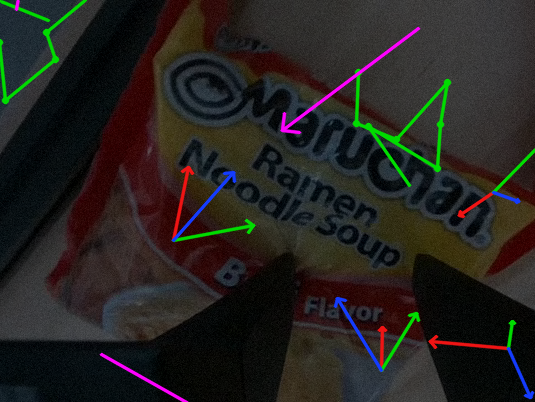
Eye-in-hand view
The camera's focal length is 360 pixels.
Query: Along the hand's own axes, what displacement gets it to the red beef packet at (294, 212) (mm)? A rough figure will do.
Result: Left 17 millimeters, then up 18 millimeters, then back 2 millimeters.
